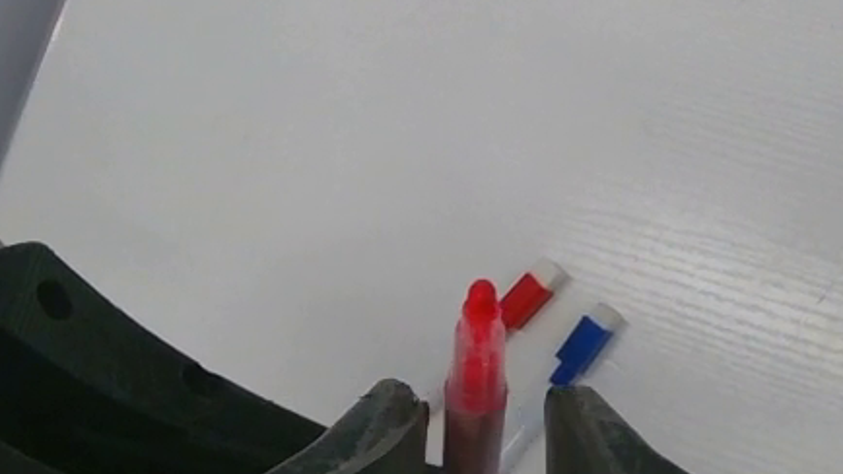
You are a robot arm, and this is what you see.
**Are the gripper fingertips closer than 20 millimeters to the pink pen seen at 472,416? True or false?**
True.

